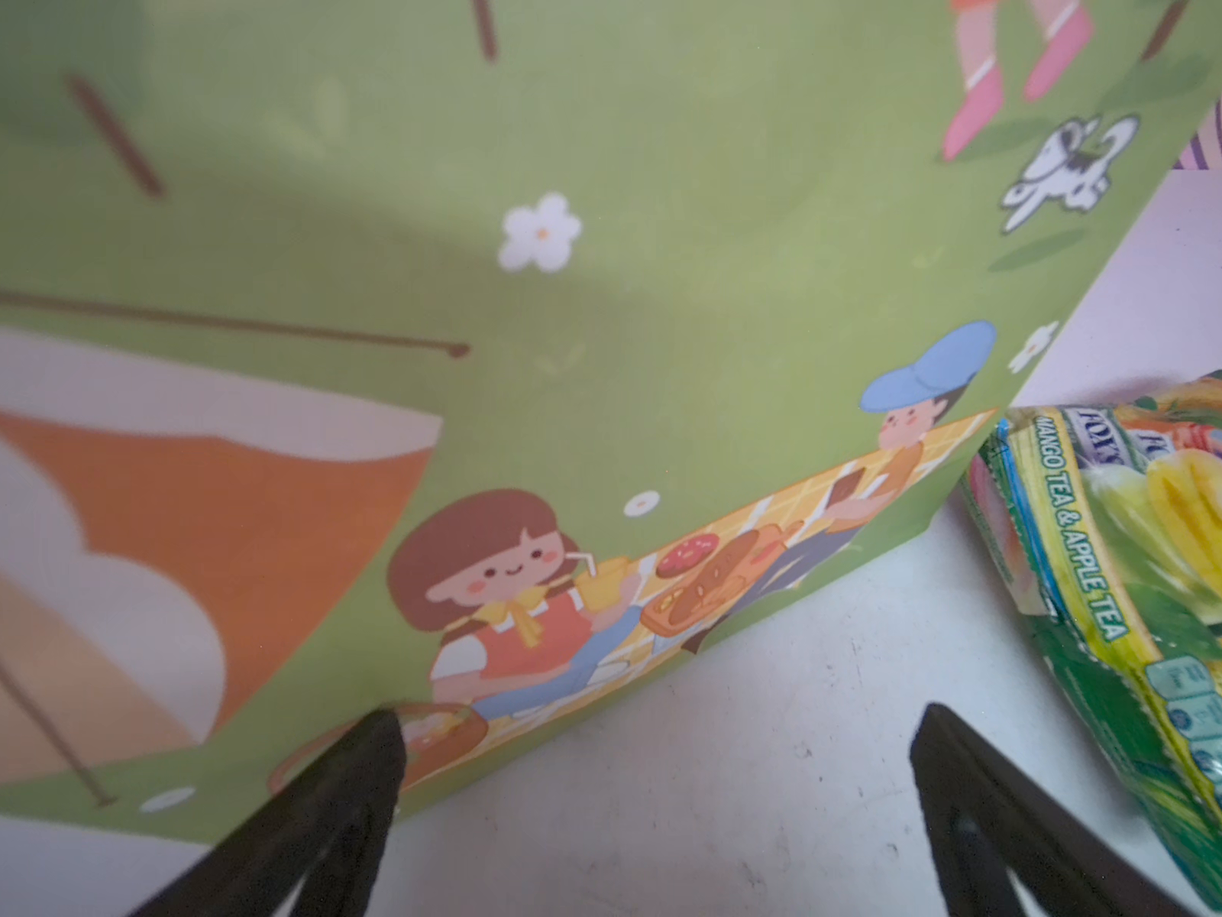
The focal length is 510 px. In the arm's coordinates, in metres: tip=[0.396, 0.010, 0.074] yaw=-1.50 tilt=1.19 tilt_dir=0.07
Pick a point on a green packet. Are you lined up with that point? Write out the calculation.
Green packet: at (1175, 517)
Where the gripper would land if lowered vertically: (644, 809)
Error right in the picture ≈ 0.156 m
Error up in the picture ≈ 0.058 m
Picture right, in the arm's axes = (cos(yaw), sin(yaw)) = (cos(-1.50), sin(-1.50)) = (0.071, -0.997)
Picture up, in the arm's axes = (-sin(yaw), cos(yaw)) = (0.997, 0.071)
Move = error right × picture right + error up × picture up = 0.156 × (0.071, -0.997) + 0.058 × (0.997, 0.071) = (0.069, -0.151) m
Target = tip + move = (0.396, 0.010) + (0.069, -0.151) = (0.465, -0.141) m
Length of the move = √(0.069² + (-0.151)²) = 0.166 m
Lined up (within 0.02 m)? 0.166 ≥ 0.02, so no
